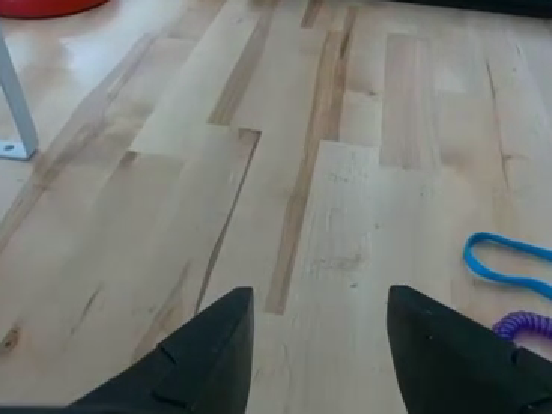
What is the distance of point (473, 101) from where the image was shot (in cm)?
41.0

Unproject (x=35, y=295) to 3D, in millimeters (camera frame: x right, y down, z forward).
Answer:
(-126, 47, 254)

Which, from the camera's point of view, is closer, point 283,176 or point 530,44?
point 283,176

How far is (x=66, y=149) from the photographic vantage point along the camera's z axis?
1.130 ft

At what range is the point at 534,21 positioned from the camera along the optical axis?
0.533m

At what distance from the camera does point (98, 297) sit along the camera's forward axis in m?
0.255

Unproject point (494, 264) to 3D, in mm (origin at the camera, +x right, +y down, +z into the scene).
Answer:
(127, 33, 280)

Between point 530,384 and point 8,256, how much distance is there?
0.917 feet

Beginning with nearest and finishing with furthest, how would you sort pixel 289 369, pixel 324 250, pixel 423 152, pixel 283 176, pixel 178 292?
pixel 289 369 → pixel 178 292 → pixel 324 250 → pixel 283 176 → pixel 423 152

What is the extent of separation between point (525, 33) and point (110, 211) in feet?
1.504

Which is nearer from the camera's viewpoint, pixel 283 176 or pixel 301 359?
pixel 301 359

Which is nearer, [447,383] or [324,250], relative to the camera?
[447,383]

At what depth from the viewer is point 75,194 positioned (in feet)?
1.021

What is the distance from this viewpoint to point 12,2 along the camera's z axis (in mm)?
488

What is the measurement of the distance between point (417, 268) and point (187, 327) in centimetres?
21.8

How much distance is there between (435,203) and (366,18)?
11.20 inches

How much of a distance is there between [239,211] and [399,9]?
14.14 inches

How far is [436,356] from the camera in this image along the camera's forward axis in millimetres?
81

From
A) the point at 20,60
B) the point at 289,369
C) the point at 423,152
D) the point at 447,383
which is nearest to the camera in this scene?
the point at 447,383

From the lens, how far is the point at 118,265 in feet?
0.887

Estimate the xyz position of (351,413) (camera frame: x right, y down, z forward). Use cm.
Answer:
(3.4, 9.2, 21.5)

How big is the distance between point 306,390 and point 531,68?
1.280 ft

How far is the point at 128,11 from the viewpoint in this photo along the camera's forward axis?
518mm
